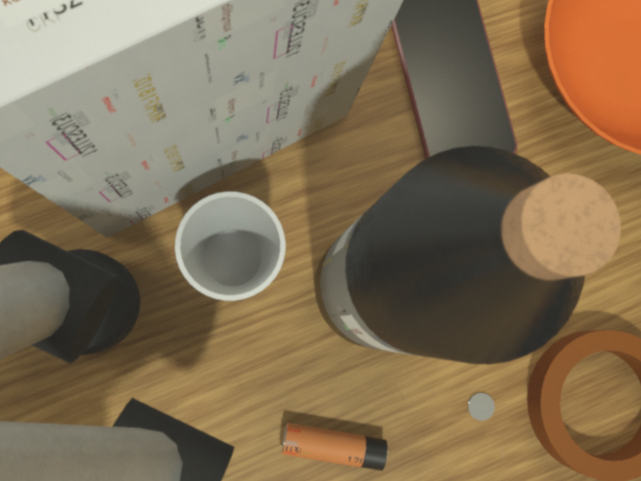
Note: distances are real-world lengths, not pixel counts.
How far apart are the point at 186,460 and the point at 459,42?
14.35 inches

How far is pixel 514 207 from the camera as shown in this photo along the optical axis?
212mm

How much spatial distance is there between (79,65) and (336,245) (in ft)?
0.702

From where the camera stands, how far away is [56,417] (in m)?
0.477

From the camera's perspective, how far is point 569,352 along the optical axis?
496 millimetres

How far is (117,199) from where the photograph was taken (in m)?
0.414

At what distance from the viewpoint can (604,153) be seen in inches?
21.38

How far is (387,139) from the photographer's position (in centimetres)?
52.6

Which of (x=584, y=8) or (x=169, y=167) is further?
(x=584, y=8)

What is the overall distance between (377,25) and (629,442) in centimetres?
36.0

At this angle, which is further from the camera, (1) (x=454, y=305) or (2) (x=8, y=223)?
(2) (x=8, y=223)

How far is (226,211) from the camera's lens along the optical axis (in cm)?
45.6

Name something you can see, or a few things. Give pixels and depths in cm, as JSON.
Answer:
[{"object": "battery", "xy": [335, 446], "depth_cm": 47.4}, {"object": "phone", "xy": [451, 70], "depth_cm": 52.9}, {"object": "coin", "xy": [481, 407], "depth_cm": 50.7}]

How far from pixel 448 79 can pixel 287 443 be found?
28.7 cm

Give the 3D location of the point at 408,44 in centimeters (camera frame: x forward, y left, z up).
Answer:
(52.8, -6.6, 14.7)

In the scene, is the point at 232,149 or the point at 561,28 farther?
the point at 561,28

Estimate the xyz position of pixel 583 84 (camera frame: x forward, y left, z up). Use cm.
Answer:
(54.3, -20.3, 12.0)

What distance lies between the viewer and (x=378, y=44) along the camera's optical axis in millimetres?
389
